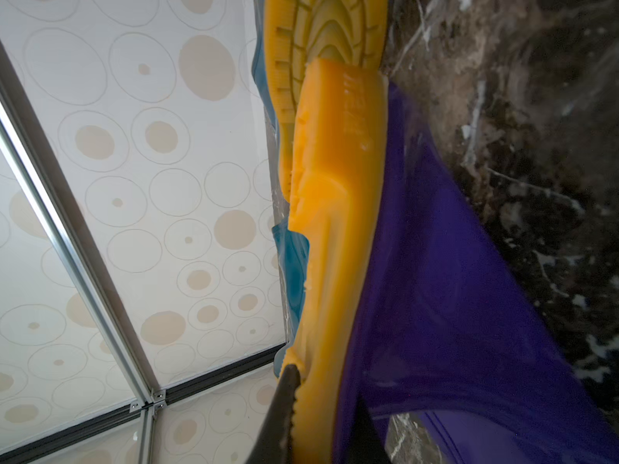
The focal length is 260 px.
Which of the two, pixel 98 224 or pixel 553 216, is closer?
pixel 553 216

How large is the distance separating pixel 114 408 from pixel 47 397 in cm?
15.5

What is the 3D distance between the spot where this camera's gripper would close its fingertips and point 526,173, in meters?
0.13

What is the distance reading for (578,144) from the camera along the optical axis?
0.10 meters

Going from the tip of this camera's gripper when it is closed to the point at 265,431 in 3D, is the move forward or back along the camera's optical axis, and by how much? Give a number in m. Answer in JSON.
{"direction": "back", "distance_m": 0.035}

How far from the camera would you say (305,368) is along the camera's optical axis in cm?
6.9

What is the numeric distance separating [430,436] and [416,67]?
286mm

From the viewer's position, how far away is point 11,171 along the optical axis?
1.524 feet

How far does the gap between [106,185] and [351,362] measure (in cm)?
63.7

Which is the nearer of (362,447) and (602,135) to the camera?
(362,447)

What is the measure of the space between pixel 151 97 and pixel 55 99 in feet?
0.47

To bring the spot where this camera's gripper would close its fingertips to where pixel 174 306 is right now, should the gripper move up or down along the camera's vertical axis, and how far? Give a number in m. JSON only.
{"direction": "down", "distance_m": 0.131}

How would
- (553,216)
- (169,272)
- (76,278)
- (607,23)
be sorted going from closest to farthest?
(607,23)
(553,216)
(76,278)
(169,272)

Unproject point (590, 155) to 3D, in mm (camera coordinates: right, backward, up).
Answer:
(113, -101, 29)

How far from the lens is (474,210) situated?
0.15 m

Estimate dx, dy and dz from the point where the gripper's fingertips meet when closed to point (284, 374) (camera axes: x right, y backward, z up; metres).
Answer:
(-0.009, 0.024, 0.014)

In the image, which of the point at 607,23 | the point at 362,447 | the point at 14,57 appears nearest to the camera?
the point at 362,447

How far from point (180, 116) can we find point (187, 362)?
0.64 metres

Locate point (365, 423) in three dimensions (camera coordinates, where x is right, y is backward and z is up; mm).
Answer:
(14, -63, -44)

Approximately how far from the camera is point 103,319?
605 millimetres

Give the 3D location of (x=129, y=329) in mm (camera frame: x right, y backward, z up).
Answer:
(-451, -667, -229)

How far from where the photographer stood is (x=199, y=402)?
776 millimetres

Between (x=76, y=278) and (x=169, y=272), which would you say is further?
(x=169, y=272)

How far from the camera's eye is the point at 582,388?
113 mm

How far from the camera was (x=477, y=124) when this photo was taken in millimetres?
140

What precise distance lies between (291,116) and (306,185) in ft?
0.51

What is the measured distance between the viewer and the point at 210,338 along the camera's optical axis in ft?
2.55
